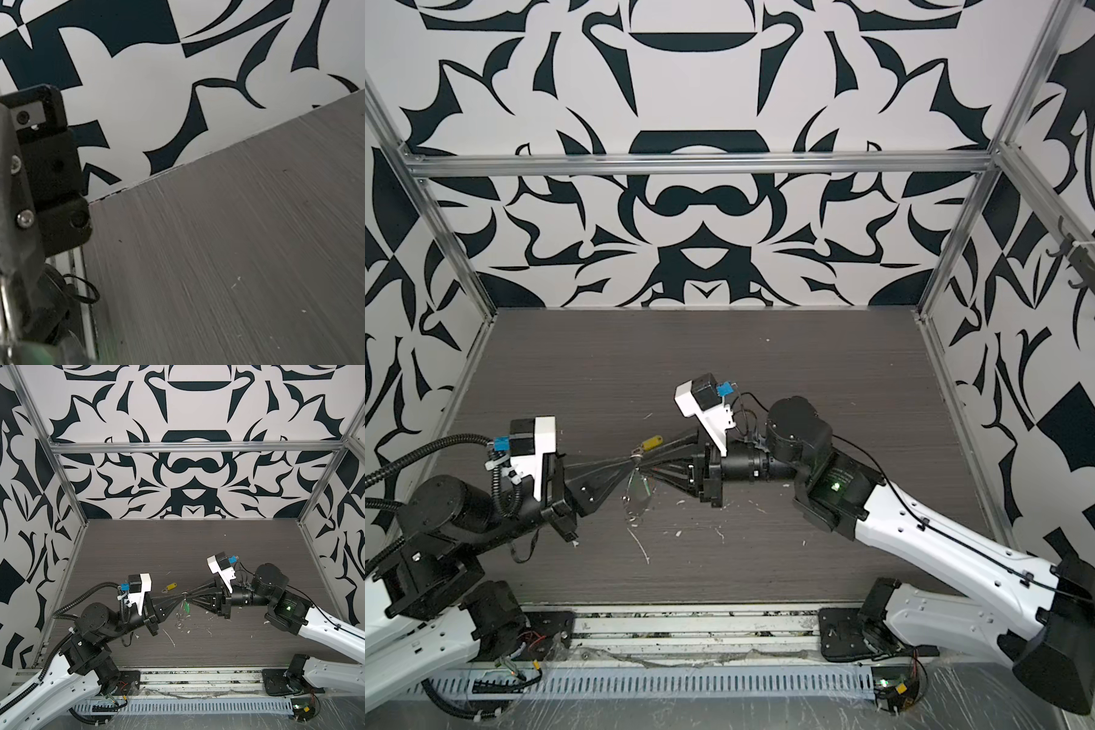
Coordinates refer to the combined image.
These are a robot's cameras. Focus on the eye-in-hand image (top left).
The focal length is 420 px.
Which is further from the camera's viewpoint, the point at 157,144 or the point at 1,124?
the point at 157,144

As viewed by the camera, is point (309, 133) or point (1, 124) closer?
point (1, 124)

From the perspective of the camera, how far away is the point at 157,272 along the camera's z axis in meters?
0.573

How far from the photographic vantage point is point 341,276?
52.6 cm

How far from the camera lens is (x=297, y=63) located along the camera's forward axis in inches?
29.97

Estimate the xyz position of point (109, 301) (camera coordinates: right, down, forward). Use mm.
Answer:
(-95, 142, 557)

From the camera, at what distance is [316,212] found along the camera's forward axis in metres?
0.590

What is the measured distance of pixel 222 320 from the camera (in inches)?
20.21

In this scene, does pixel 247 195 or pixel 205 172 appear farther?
pixel 205 172

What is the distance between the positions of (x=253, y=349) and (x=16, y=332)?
1.382ft

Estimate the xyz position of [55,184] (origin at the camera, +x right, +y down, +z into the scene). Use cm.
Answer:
(-5.4, 0.2, 17.6)

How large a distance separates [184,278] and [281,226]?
0.424ft

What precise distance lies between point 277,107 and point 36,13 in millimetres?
435

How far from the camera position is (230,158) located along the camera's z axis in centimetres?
69.7

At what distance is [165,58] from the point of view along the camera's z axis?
26.92 inches

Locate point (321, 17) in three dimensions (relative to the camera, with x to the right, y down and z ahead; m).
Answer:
(0.200, -0.241, 0.729)

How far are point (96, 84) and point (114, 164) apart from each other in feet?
0.498

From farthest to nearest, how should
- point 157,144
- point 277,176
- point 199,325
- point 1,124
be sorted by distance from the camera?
point 157,144 → point 277,176 → point 199,325 → point 1,124

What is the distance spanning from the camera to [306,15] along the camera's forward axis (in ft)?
2.362

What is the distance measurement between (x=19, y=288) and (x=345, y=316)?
44.6 centimetres

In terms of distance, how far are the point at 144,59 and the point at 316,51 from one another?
10.70 inches

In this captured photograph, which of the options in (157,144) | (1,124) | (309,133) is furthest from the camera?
(157,144)

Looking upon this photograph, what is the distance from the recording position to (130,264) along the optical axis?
1.937 ft
